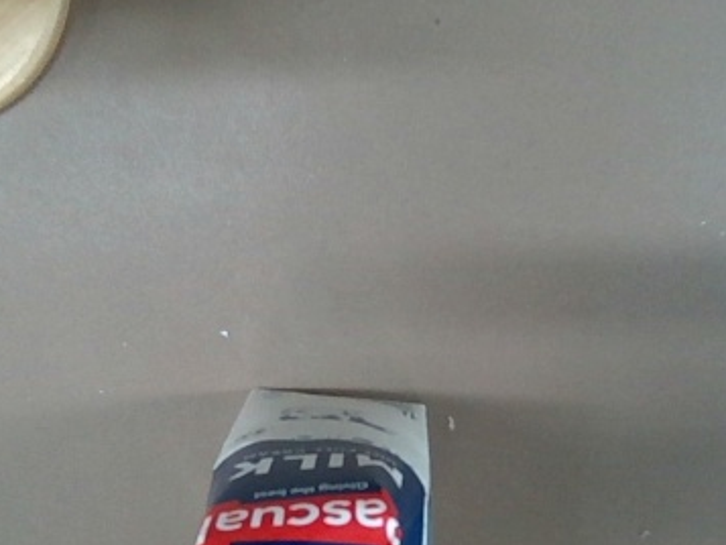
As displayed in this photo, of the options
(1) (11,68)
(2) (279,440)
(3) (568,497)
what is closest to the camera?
(2) (279,440)

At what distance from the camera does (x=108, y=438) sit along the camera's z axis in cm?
33.6

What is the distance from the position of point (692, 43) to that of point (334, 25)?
14.0cm

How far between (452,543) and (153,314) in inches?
6.44

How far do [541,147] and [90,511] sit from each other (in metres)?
0.248

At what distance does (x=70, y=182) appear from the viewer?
1.073ft

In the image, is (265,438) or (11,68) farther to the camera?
(11,68)

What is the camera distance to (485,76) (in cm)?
32.2

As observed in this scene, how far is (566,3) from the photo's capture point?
1.049 feet

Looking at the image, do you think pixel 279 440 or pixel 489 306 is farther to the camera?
pixel 489 306

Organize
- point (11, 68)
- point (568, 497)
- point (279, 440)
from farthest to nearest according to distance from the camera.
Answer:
1. point (568, 497)
2. point (11, 68)
3. point (279, 440)

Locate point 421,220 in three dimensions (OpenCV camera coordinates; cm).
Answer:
(2.4, -2.0, 32.7)

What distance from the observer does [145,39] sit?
0.323 meters

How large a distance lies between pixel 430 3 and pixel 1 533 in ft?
0.957

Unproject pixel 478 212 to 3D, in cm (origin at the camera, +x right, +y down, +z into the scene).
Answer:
(4.7, -2.4, 32.6)

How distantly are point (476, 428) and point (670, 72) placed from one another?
16.2 centimetres

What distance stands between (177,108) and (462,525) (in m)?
0.213

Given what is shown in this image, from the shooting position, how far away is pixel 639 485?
33.4cm

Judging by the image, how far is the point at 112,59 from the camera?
1.061ft

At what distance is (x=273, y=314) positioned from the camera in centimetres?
33.1

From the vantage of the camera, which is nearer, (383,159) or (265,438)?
(265,438)

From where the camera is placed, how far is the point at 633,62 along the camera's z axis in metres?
0.321

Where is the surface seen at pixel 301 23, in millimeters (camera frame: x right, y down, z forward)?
(-24, -97, 321)
